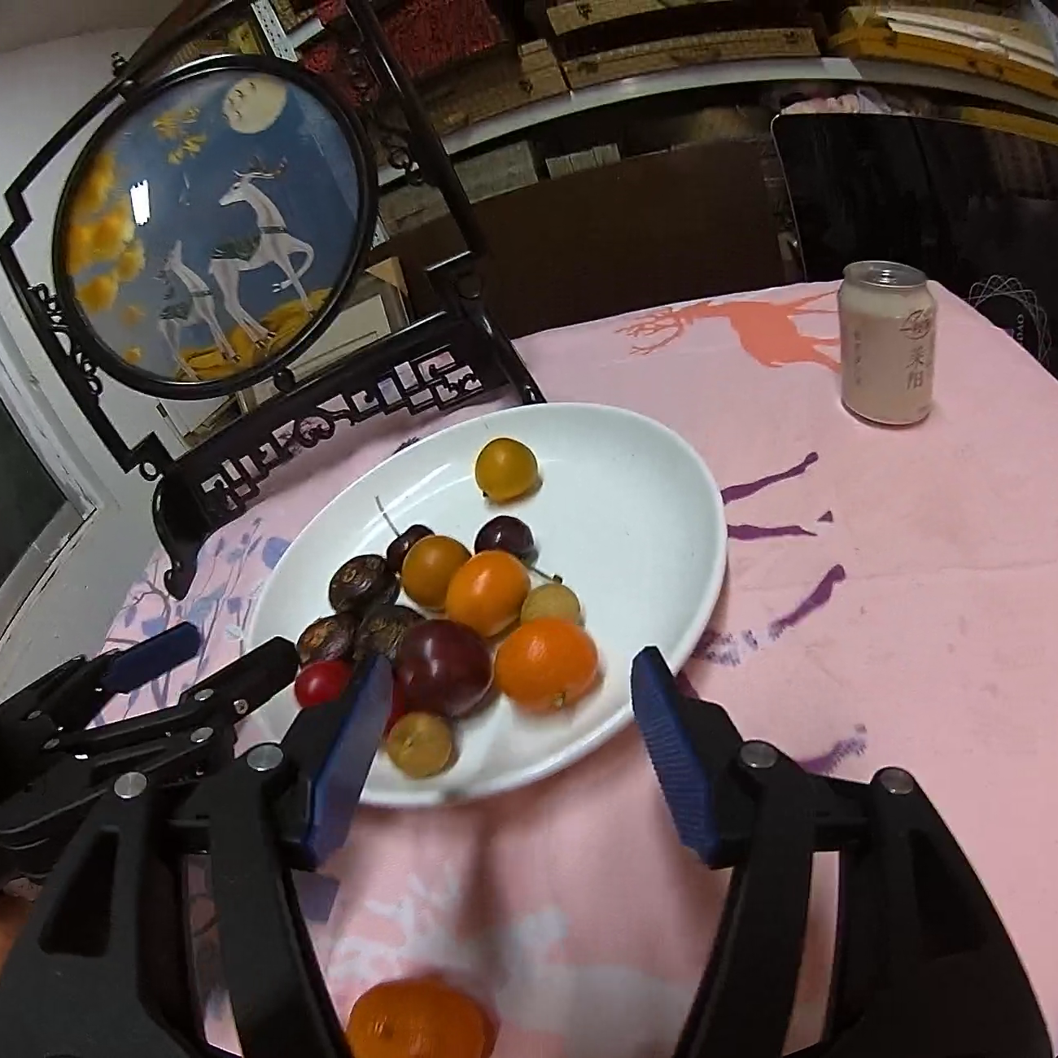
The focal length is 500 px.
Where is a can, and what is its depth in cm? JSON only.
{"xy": [885, 303], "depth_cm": 19.5}
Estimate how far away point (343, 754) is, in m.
0.08
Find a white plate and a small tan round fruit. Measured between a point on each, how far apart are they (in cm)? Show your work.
White plate: pixel (623, 516), depth ~ 25.9 cm
Small tan round fruit: pixel (551, 601), depth ~ 20.4 cm
Gap across the image ~ 5.6 cm
Depth gap = 25.9 - 20.4 = 5.5 cm
Total distance = sqrt(gap across the image**2 + depth gap**2) = sqrt(5.6**2 + 5.5**2) = 7.8 cm
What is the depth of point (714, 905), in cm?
11.8
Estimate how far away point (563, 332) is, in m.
0.50
